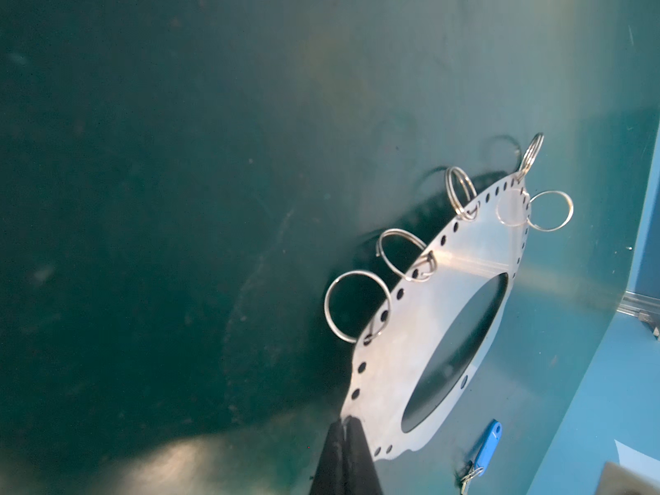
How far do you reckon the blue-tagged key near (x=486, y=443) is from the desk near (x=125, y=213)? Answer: The actual distance between the blue-tagged key near (x=486, y=443) and the desk near (x=125, y=213) is close to 297 millimetres.
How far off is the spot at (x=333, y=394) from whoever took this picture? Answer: From the lens, the spot at (x=333, y=394) is about 106 millimetres away.
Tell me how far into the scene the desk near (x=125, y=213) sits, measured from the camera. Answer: Along the camera's viewing axis, the desk near (x=125, y=213) is 61 millimetres out.
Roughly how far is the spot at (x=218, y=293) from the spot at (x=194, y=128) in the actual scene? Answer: The Euclidean distance from the spot at (x=218, y=293) to the spot at (x=194, y=128) measures 37 millimetres.
